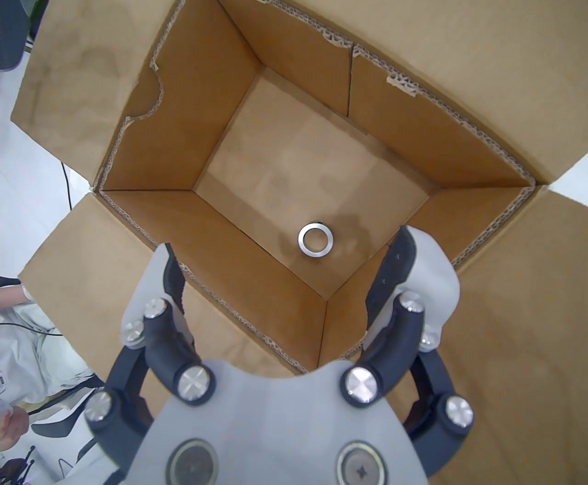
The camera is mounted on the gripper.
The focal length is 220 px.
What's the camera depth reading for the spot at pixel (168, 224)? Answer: 25.3 cm
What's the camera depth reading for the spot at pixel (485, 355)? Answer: 12.0 cm
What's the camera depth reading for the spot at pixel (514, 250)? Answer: 12.7 cm
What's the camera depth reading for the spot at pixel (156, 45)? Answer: 18.1 cm
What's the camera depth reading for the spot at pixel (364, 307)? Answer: 22.0 cm
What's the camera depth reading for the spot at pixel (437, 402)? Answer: 6.3 cm
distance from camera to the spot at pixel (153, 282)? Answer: 9.3 cm
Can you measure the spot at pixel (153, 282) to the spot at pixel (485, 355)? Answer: 18.7 cm
